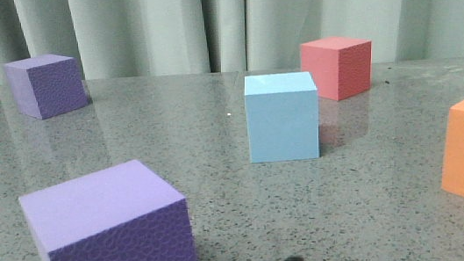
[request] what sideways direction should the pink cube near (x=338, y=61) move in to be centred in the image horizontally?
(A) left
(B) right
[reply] (A) left
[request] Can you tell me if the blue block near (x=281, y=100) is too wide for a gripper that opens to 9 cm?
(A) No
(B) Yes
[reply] (A) No
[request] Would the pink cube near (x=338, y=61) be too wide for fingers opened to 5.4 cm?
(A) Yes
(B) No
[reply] (A) Yes
